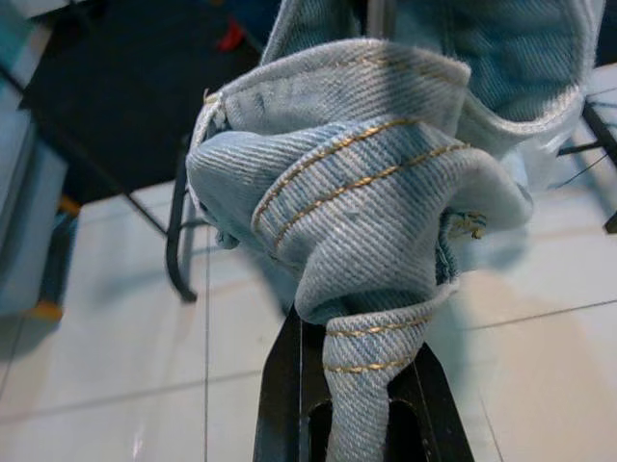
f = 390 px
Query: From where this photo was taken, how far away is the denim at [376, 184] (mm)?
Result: 59
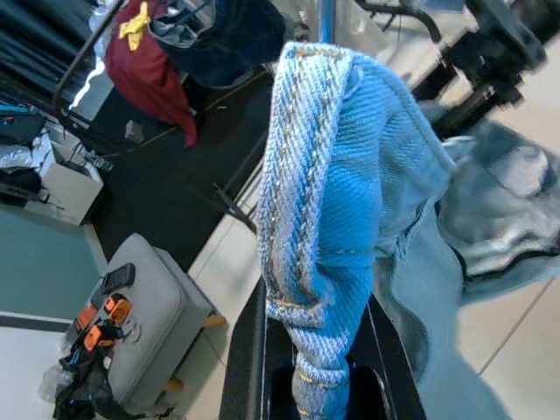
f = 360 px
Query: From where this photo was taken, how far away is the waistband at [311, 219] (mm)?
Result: 60
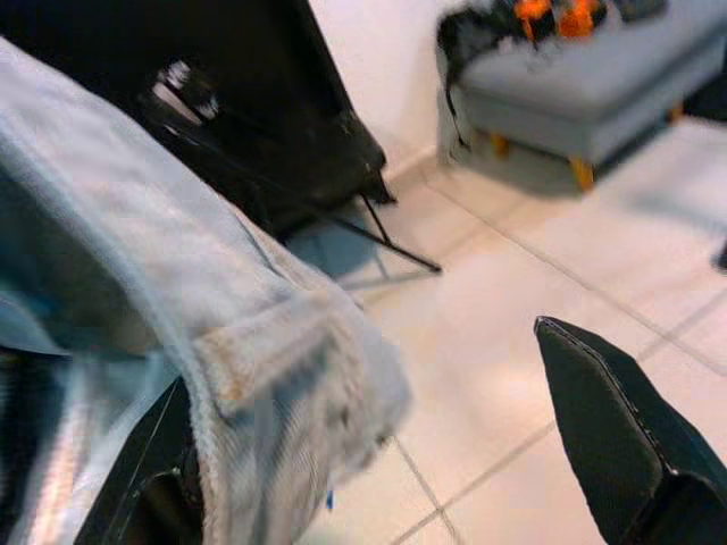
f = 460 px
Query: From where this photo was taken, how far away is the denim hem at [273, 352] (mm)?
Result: 80
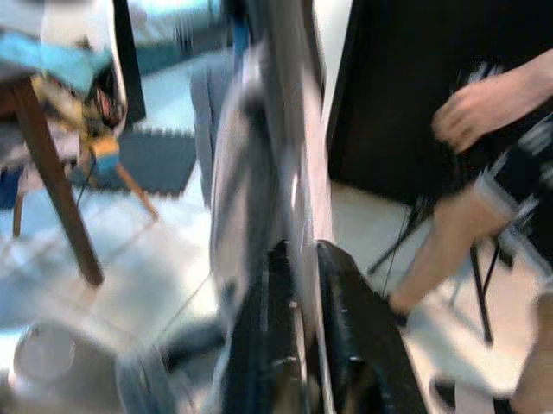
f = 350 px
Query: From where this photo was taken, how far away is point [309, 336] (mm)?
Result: 73
